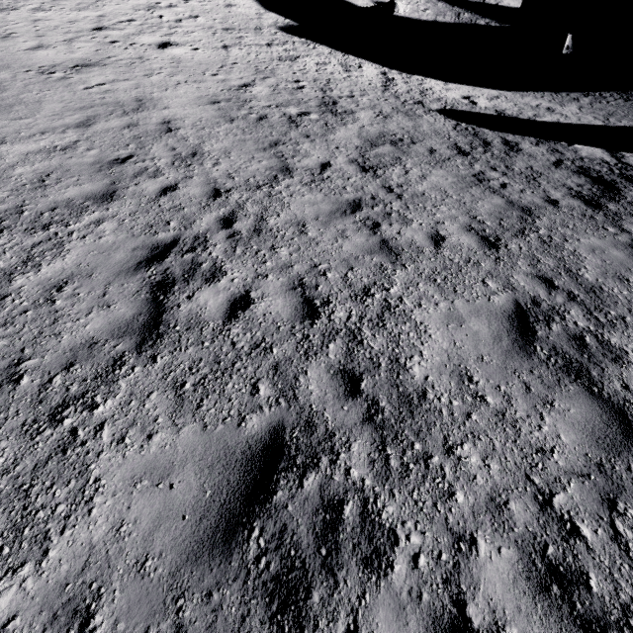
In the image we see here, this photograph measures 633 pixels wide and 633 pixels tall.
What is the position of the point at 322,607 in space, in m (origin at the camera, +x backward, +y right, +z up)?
(-2.36, 0.05, -2.17)

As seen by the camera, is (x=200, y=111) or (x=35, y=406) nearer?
(x=35, y=406)

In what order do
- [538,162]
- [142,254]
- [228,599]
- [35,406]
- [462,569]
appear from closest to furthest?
[228,599] → [462,569] → [35,406] → [142,254] → [538,162]

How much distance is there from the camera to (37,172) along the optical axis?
275 inches

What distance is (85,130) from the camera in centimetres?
867

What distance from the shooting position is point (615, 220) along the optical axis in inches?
289

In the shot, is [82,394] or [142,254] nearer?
[82,394]

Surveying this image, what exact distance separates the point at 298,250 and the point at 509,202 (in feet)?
18.7

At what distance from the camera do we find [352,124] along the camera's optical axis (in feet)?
37.8

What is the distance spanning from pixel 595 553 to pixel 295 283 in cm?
436

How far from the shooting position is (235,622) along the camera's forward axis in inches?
90.4

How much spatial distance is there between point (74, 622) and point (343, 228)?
6101 mm

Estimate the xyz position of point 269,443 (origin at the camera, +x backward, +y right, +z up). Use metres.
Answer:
(-3.22, -0.48, -1.29)

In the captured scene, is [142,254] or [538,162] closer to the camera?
[142,254]

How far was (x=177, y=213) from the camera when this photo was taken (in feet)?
20.7

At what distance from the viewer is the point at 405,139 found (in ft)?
36.0

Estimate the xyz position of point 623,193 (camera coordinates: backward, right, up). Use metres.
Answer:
(-8.67, 8.41, 3.37)

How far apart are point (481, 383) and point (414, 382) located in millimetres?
816

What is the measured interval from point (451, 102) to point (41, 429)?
1980cm

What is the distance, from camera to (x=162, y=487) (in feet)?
9.53

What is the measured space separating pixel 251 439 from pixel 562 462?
124 inches

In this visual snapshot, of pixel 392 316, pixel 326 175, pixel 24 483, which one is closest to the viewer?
pixel 24 483

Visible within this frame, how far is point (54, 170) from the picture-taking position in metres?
7.11
